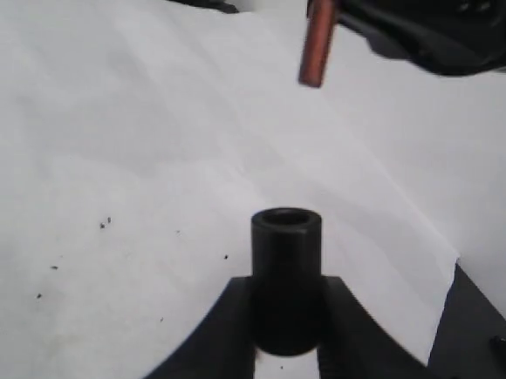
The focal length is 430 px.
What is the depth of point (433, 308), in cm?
56.4
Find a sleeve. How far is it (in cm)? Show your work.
Location: (288, 256)
Opposite edges: (288, 207), (288, 355)
Size in the image = 355 - 207 = 148 px
True size ≈ 3.8 cm
Distance from the camera = focal length · true size / size in the image = 430 · 3.8 / 148 = 11.0 cm
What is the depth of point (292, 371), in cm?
34.7
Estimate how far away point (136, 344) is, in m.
0.277
